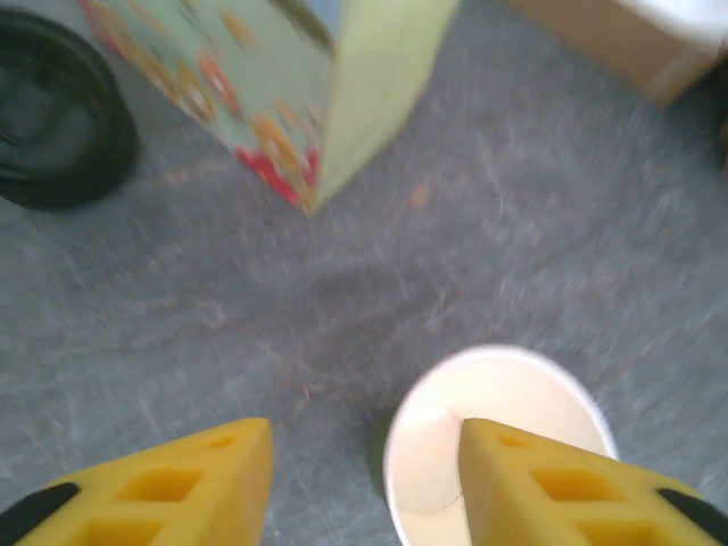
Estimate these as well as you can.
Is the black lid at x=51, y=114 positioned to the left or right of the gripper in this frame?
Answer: Left.
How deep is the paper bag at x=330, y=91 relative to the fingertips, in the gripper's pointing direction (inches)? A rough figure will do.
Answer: 5 in.
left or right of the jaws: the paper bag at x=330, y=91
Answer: Left.
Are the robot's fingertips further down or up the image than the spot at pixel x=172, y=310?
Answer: Down.
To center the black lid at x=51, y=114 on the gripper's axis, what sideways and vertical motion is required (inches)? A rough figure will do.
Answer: Left by 7 in, up by 2 in.
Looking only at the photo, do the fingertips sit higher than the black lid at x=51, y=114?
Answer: No.
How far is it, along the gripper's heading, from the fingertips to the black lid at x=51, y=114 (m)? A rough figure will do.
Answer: 0.19 m.
